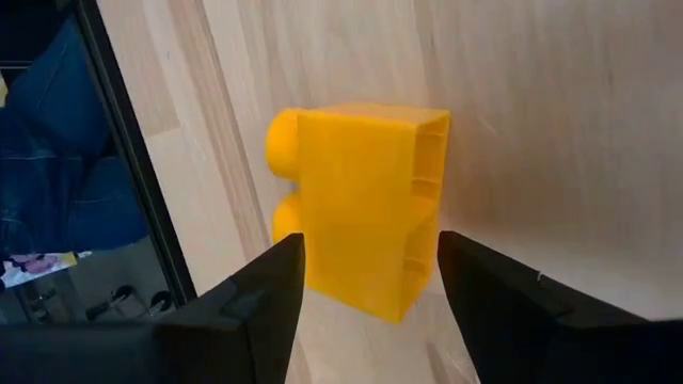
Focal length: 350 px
- how should the end effector move to reach the yellow two-stud block near (363, 203), relative to itself
Use inches.
= left by 0.1, then up by 0.7, then back by 0.1
